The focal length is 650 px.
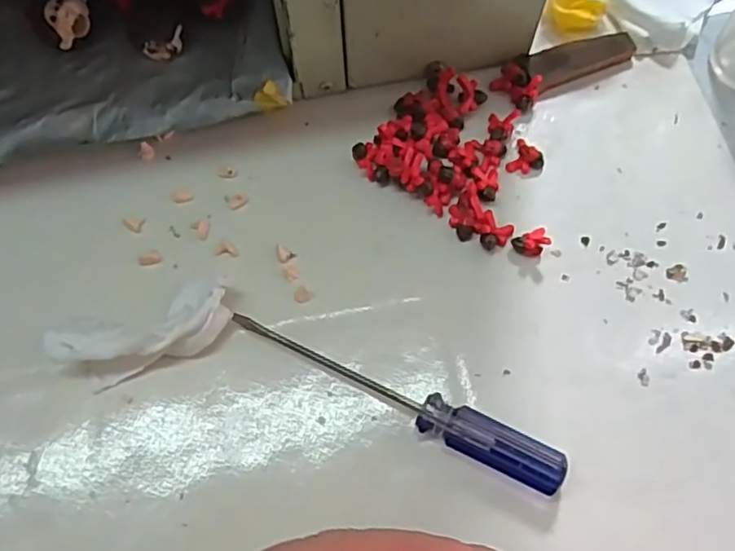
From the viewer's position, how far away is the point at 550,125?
27.7 centimetres

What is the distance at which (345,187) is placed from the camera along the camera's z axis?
10.59 inches

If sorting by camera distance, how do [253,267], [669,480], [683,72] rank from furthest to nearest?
[683,72], [253,267], [669,480]

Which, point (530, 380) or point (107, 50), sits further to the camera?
point (107, 50)

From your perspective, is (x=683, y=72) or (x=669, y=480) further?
(x=683, y=72)

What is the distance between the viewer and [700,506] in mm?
220

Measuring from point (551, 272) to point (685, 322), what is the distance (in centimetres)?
5.2

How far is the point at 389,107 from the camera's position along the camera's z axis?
11.16 inches

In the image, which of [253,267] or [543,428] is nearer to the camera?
[543,428]

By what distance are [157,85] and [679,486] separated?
0.25 m

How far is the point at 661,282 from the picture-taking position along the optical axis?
249 mm

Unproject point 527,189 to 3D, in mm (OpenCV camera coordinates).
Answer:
(66, -35, 267)

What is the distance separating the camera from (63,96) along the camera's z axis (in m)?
0.27

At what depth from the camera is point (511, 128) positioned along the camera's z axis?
0.893 ft

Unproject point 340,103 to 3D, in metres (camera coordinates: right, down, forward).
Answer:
(-0.012, -0.075, 0.285)

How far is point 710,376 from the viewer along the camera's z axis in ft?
0.77

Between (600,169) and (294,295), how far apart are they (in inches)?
5.33

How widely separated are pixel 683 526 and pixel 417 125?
0.18m

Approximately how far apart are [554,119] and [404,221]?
80mm

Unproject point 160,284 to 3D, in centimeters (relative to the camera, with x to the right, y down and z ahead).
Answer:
(-8.0, 0.3, 25.3)

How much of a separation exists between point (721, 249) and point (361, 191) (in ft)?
0.47

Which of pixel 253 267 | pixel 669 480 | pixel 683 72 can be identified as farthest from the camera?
pixel 683 72

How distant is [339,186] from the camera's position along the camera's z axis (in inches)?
10.59
